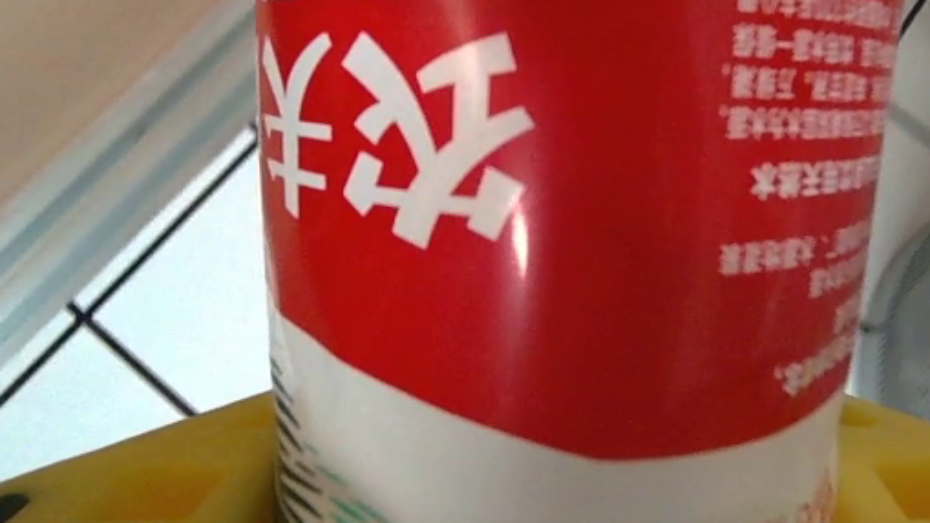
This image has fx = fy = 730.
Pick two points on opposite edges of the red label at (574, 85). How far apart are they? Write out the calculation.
Actual size: about 5.7 cm
Edges: (262, 85), (888, 85)
Size in the image = 888 - 262 = 626 px
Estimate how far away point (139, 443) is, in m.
0.074
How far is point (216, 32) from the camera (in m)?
0.330
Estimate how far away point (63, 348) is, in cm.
28.1
